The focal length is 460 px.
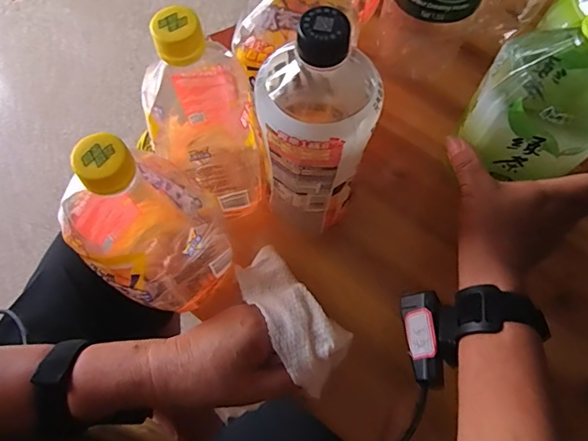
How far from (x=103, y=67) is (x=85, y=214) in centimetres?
98.2

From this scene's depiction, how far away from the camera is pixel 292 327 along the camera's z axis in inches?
12.88

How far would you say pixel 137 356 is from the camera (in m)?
0.329

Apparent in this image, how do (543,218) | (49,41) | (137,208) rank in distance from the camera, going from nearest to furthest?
(543,218) → (137,208) → (49,41)

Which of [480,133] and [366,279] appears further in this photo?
[366,279]

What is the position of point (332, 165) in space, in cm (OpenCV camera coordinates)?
(2.6, -3.7, 31.3)

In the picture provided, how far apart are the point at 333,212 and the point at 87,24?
116.7cm

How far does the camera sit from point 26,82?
3.907 feet

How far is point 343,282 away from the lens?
447 mm

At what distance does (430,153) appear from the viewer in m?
0.472

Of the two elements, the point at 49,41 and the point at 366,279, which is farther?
the point at 49,41

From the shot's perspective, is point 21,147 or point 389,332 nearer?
point 389,332

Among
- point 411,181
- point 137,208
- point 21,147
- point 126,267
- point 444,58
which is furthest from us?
point 21,147

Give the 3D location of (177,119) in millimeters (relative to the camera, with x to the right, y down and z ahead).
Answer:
(-108, -94, 428)

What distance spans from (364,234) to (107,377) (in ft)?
0.826

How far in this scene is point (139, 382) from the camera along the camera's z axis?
1.046 feet

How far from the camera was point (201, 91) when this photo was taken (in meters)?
0.407

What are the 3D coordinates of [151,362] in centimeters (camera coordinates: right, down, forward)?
(-10.0, 10.0, 32.4)

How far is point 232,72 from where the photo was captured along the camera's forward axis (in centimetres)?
38.9

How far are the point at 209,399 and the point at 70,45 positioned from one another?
1191 millimetres

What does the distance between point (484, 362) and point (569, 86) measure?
0.251m

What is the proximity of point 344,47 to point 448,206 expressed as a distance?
256mm

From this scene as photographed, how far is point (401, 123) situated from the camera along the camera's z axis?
48.1 cm
